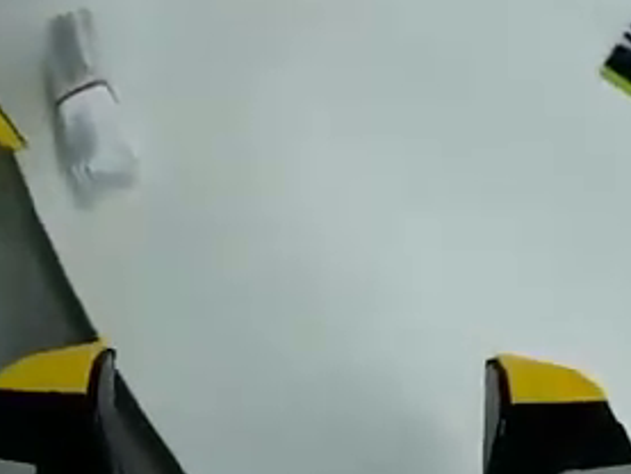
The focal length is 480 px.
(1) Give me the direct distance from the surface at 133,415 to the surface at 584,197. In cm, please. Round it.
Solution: 20 centimetres
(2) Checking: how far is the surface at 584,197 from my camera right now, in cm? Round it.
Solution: 19 centimetres
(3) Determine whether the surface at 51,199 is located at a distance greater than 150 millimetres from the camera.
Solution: yes
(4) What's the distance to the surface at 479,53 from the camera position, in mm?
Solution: 237 millimetres
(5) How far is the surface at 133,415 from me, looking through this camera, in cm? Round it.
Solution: 16 centimetres
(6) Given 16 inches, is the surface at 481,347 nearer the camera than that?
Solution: yes
